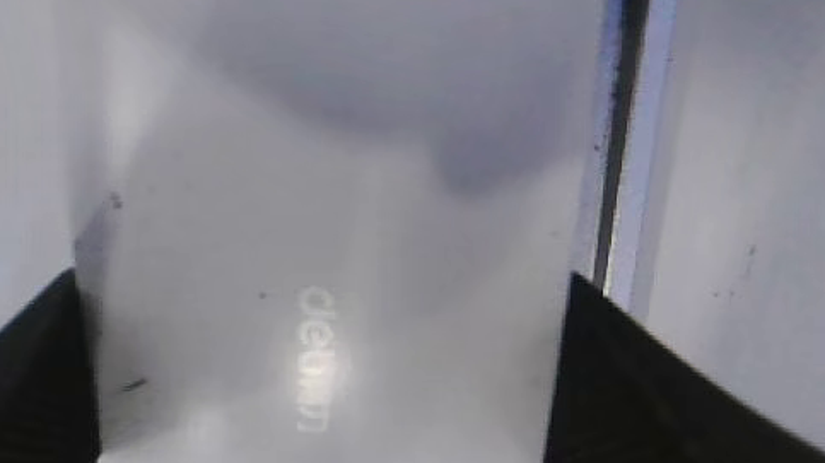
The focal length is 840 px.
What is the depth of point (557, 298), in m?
0.104
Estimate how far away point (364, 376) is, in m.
0.108
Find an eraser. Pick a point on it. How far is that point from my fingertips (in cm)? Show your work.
Where the fingertips would meet: pixel (317, 320), depth ≈ 12.1 cm
Eraser: pixel (321, 108), depth ≈ 9.5 cm
Ahead = object depth − fingertip depth = 9.5 − 12.1 = -2.6 cm
Right of the fingertips ≈ 0.1 cm
Down from the fingertips ≈ -3.0 cm
Distance = √(ahead² + right² + down²) = √((-2.6)² + 0.1² + (-3.0)²) = 4.0 cm
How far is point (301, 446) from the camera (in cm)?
11.2
